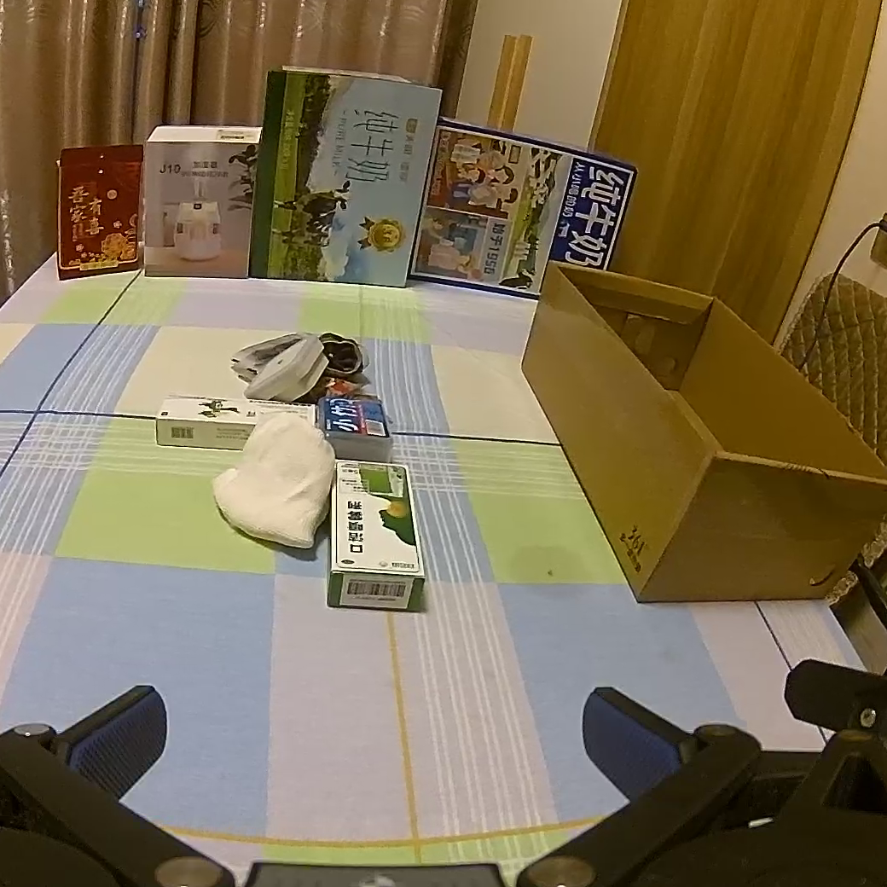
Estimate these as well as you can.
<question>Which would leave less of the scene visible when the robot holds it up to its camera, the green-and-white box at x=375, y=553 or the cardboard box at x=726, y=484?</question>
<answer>the cardboard box</answer>
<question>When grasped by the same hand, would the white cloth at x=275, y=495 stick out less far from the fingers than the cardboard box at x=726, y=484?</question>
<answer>yes</answer>
